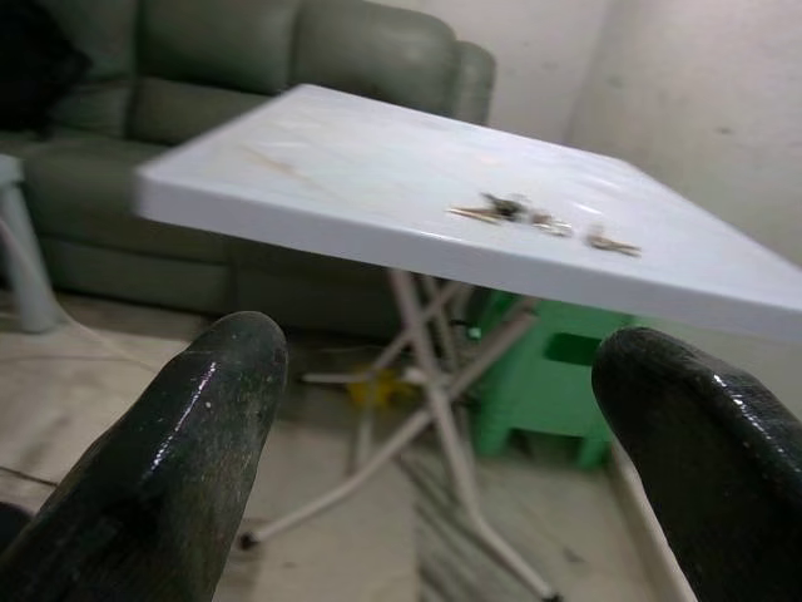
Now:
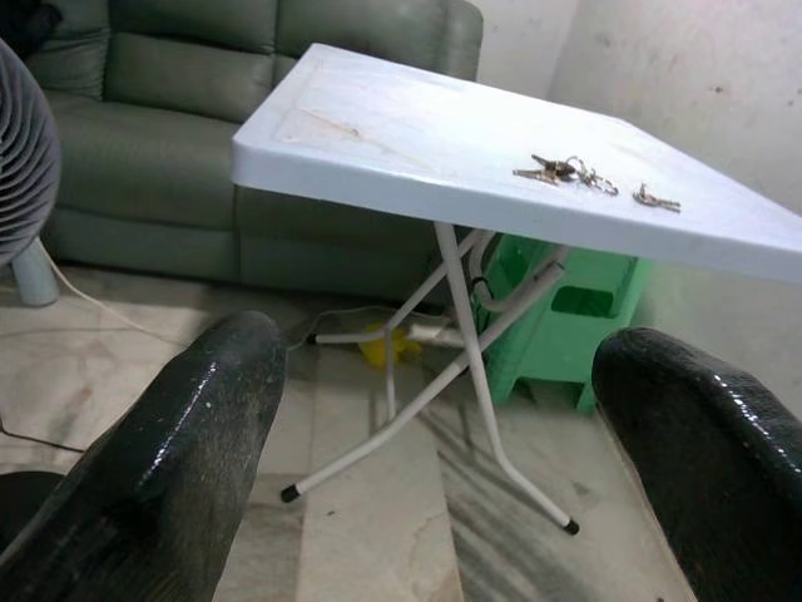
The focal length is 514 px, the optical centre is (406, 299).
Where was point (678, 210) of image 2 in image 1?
[638, 255]
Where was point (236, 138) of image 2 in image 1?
[142, 171]
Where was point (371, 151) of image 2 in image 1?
[293, 186]
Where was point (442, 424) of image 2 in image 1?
[425, 474]
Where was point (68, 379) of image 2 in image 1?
[48, 407]
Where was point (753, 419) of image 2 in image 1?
on the gripper
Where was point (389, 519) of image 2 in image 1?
[350, 576]
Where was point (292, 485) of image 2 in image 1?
[250, 533]
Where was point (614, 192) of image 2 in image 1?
[567, 234]
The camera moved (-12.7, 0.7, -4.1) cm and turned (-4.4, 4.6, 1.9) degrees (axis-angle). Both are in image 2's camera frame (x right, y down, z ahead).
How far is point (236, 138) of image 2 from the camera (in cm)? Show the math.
In image 1: (142, 171)
Lens distortion: small
Corrected for the turn = (142, 171) rotated by (4.4, -4.6, -1.9) degrees = (75, 131)
Disparity in x = 75 - 236 = -161 px
Pixels from centre = 75 - 406 = -331 px
Depth = (focal length * move right - pixels from centre * move ahead) / disparity = (514 * (-12.7) - (-331) * (-4.1)) / (-161) = (-6527.8 - 1357.1) / (-161) = -7884.9 / (-161) = 49.0 cm
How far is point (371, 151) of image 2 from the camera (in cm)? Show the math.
In image 1: (293, 186)
Lens distortion: small
Corrected for the turn = (293, 186) rotated by (4.4, -4.6, -1.9) degrees = (242, 146)
Disparity in x = 242 - 371 = -129 px
Pixels from centre = 242 - 406 = -164 px
Depth = (focal length * move right - pixels from centre * move ahead) / disparity = (514 * (-12.7) - (-164) * (-4.1)) / (-129) = (-6527.8 - 672.4) / (-129) = -7200.2 / (-129) = 55.8 cm
